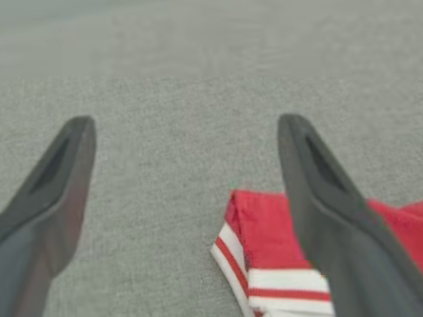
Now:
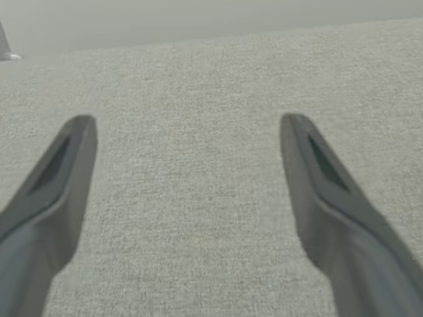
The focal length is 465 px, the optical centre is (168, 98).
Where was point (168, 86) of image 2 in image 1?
[116, 65]
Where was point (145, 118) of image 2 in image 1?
[100, 105]
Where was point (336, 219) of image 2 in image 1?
on the gripper
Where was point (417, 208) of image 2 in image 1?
[379, 168]
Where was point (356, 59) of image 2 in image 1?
[298, 17]
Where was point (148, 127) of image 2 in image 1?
[105, 114]
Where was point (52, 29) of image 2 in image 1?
out of view
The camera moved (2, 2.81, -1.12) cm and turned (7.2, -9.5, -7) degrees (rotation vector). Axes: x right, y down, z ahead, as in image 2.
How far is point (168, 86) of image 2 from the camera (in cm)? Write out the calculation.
Same point in image 1: (116, 65)
Lens distortion: small
Corrected for the turn = (116, 65) rotated by (-7.2, 9.5, 7) degrees = (194, 122)
Shift in y = 122 - 86 = 36 px
Pixels from centre = 122 - 98 = 24 px
Depth = (focal length * move down - pixels from centre * move ahead) / shift = (465 * 2.81 - 24 * (-1.12)) / 36 = (1306.65 - (-26.88)) / 36 = 1333.53 / 36 = 37.0 cm
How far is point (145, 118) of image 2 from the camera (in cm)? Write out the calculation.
Same point in image 1: (100, 105)
Lens distortion: small
Corrected for the turn = (100, 105) rotated by (-7.2, 9.5, 7) degrees = (173, 160)
Shift in y = 160 - 118 = 42 px
Pixels from centre = 160 - 98 = 62 px
Depth = (focal length * move down - pixels from centre * move ahead) / shift = (465 * 2.81 - 62 * (-1.12)) / 42 = (1306.65 - (-69.44)) / 42 = 1376.09 / 42 = 32.8 cm
